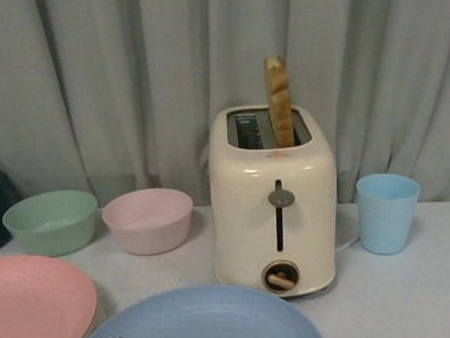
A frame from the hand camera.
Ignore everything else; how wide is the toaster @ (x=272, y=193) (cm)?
12.7cm
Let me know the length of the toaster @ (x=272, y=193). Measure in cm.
18.1cm
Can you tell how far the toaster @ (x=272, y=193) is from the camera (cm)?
44.9cm
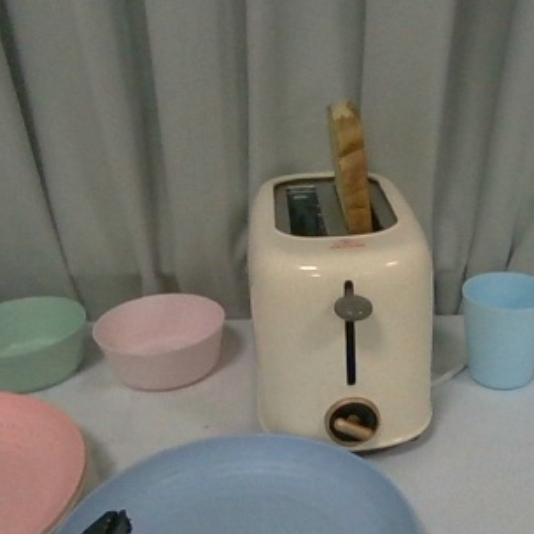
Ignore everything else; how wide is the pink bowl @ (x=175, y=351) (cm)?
11.4cm
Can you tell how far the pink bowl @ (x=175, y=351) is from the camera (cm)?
59.2cm
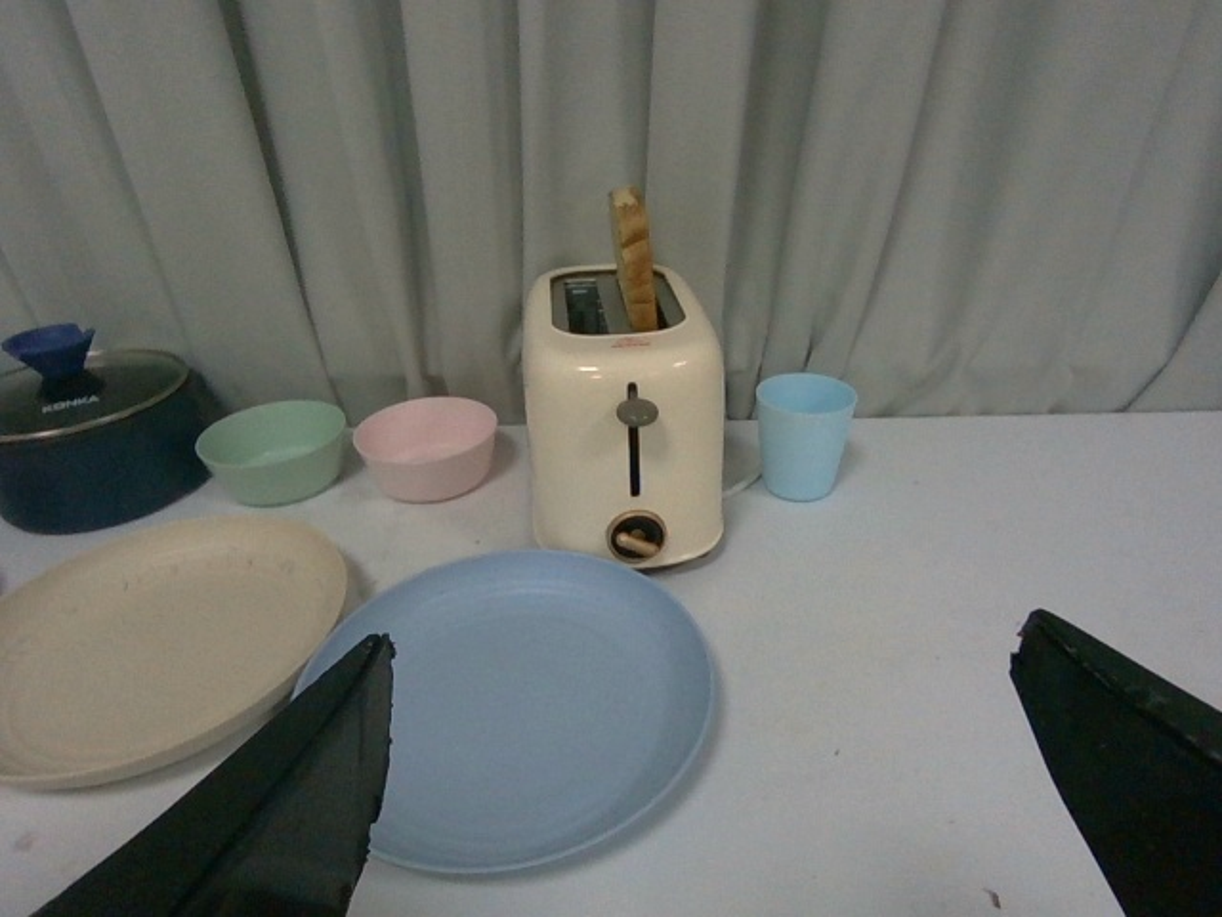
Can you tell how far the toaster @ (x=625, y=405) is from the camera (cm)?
45.1cm
